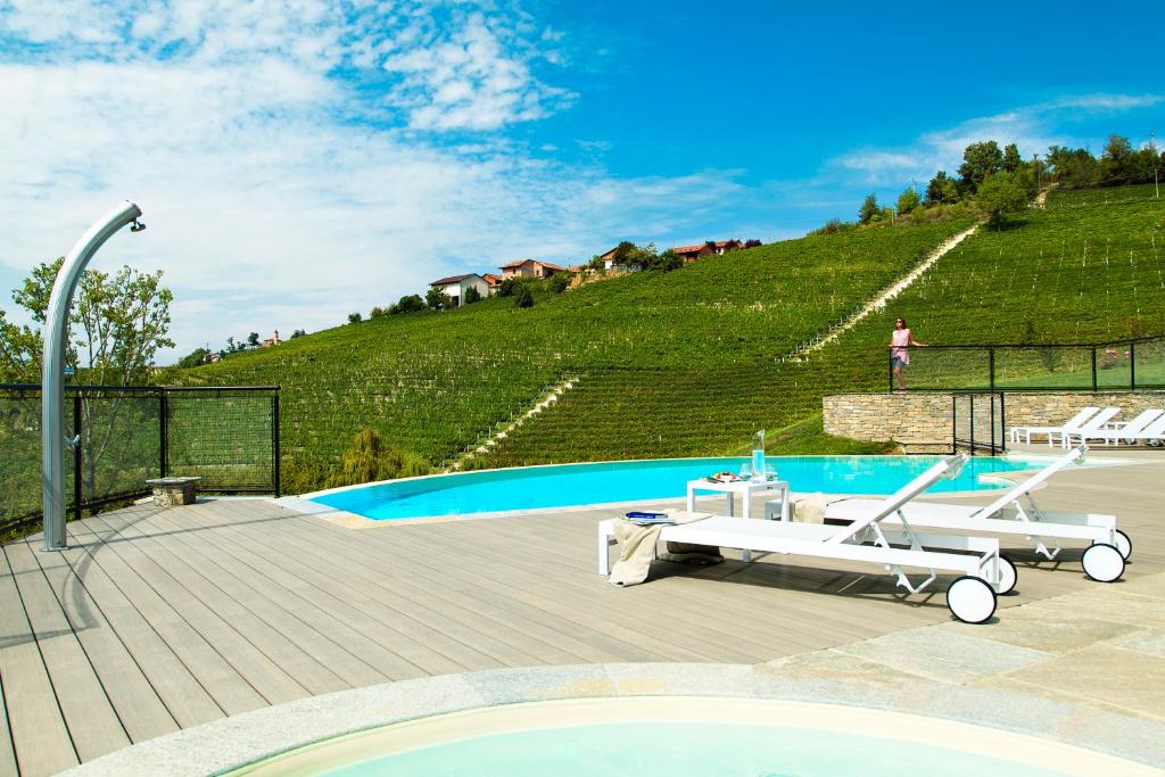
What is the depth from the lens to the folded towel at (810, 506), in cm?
621.9
